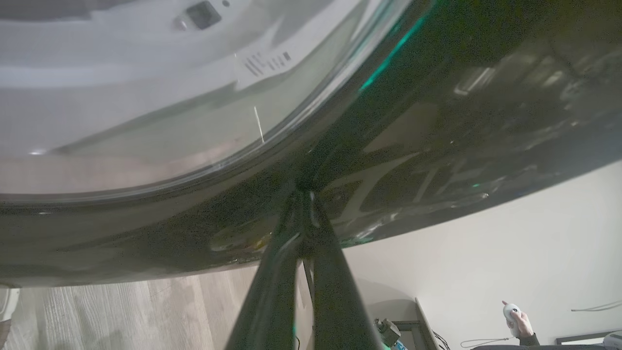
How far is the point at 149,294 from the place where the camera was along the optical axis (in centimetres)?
63.8

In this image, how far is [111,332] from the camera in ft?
1.69

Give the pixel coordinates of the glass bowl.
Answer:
(146,97)

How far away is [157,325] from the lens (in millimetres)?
642

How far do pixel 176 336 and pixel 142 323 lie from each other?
140 mm

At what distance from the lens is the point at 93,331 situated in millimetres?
477

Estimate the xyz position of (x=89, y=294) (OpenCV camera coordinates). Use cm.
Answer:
(-46.8, 27.5, 48.5)

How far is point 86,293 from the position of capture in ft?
1.57

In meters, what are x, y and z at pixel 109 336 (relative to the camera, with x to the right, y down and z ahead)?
(-0.448, 0.383, 0.509)

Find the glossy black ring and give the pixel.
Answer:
[437,122]

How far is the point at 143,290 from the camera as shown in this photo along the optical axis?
0.62m

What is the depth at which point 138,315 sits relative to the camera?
59.2cm

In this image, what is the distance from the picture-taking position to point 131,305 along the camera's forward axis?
58.2cm
